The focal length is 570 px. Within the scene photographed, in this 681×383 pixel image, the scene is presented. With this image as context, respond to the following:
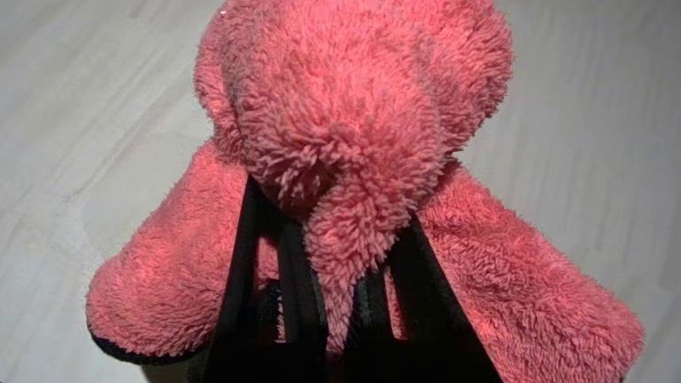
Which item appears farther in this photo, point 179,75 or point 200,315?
point 179,75

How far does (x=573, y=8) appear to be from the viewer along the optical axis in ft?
1.170

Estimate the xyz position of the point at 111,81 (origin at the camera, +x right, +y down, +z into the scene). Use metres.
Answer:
(-0.130, -0.062, 0.311)

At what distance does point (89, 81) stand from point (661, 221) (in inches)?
12.51

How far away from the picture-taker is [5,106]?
0.299 m

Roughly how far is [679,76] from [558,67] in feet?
0.224

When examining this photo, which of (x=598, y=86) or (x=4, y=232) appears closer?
(x=4, y=232)

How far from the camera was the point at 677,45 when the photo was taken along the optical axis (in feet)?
1.158

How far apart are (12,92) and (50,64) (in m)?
0.026

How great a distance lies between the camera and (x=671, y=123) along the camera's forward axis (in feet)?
1.100

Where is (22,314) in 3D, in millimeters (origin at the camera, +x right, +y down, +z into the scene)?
(-159, 61, 269)

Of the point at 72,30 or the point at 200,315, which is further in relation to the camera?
the point at 72,30

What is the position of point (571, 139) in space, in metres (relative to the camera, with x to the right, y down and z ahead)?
(0.125, -0.029, 0.328)

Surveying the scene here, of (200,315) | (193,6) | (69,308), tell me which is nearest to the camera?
(200,315)

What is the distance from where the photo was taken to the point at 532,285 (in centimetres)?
12.1

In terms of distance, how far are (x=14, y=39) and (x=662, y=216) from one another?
0.370m

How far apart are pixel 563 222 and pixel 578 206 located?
13mm

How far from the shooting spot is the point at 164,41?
0.323m

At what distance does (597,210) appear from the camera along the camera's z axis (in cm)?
31.5

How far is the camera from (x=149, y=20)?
1.069 feet

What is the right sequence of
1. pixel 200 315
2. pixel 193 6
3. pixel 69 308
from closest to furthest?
pixel 200 315 → pixel 69 308 → pixel 193 6

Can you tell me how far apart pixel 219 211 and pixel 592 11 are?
31.1cm

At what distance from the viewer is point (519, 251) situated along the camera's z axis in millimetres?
123
